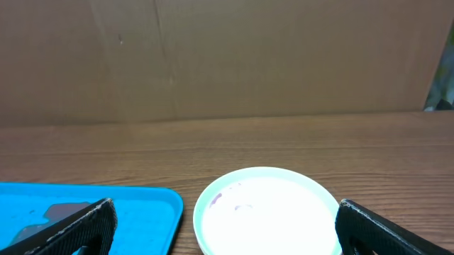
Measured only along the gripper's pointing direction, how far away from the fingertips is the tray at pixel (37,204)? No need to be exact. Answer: 21 cm
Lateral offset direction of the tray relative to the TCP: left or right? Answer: left
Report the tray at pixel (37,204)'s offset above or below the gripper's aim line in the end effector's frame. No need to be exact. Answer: 20 cm down
